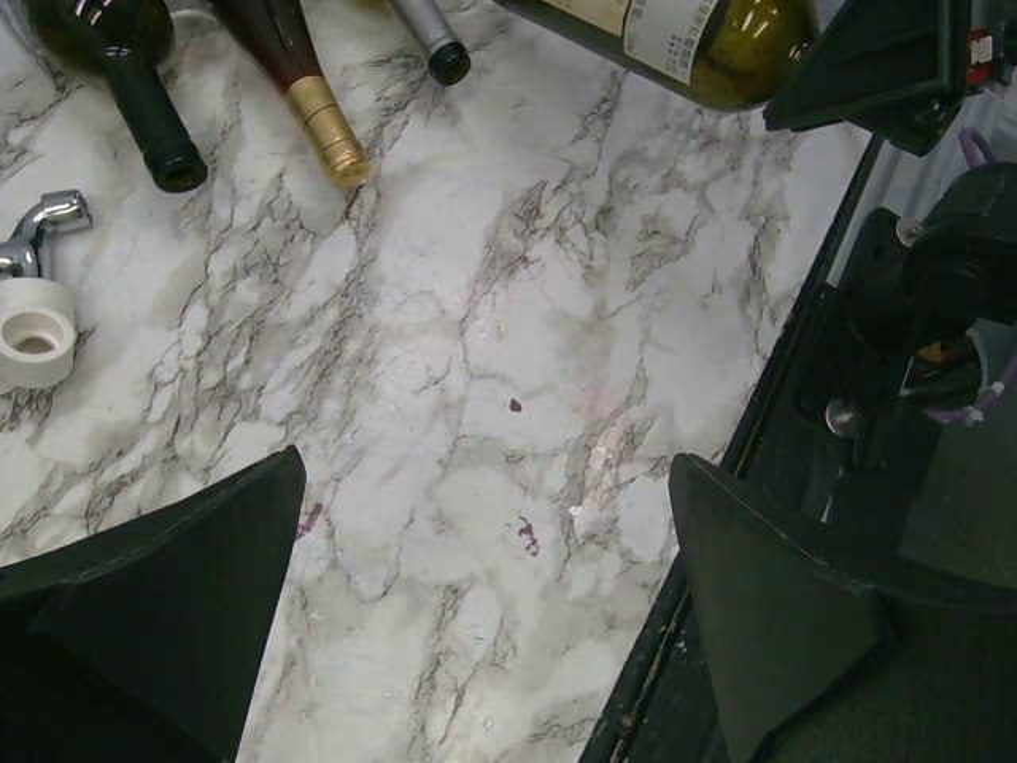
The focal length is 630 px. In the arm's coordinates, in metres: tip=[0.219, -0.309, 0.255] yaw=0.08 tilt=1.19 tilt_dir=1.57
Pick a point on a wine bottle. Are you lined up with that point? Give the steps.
Wine bottle: at (118, 40)
Going straight down, the gripper lands at: (424, 540)
Offset right in the picture ~ -0.186 m
Offset up in the picture ~ 0.267 m
Picture right, in the arm's axes = (cos(yaw), sin(yaw)) = (cos(0.08), sin(0.08)) = (0.997, 0.080)
Picture up, in the arm's axes = (-sin(yaw), cos(yaw)) = (-0.080, 0.997)
Move = offset right * picture right + offset up * picture up = -0.186 * (0.997, 0.080) + 0.267 * (-0.080, 0.997) = (-0.207, 0.251) m
New position = tip + move = (0.219, -0.309) + (-0.207, 0.251) = (0.012, -0.058) m
Length of the move = sqrt((-0.207)**2 + 0.251**2) = 0.325 m
Lined up (within 0.02 m)? 0.325 >= 0.02, so no
